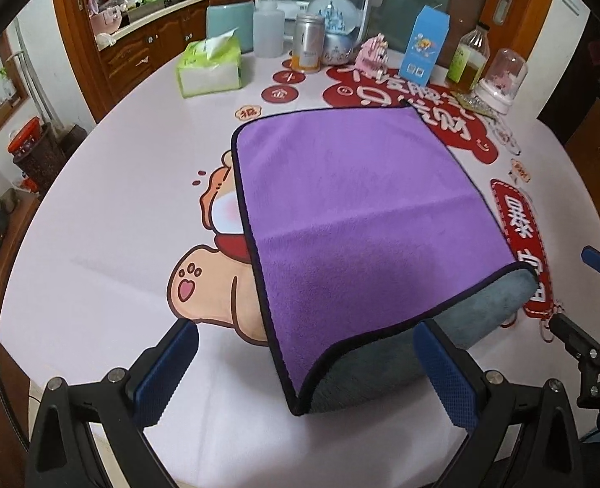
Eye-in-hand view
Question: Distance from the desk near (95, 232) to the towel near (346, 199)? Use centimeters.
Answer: Around 27.5 cm, point to point.

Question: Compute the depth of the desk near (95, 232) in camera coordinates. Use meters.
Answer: The camera is 0.218 m from the desk near (95, 232).

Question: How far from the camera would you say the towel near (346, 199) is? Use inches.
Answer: Close to 9.8 in.

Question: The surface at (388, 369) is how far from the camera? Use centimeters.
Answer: 16.0 cm from the camera.

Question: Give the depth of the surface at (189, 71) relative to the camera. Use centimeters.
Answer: The depth is 30.0 cm.

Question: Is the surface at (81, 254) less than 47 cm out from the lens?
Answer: Yes

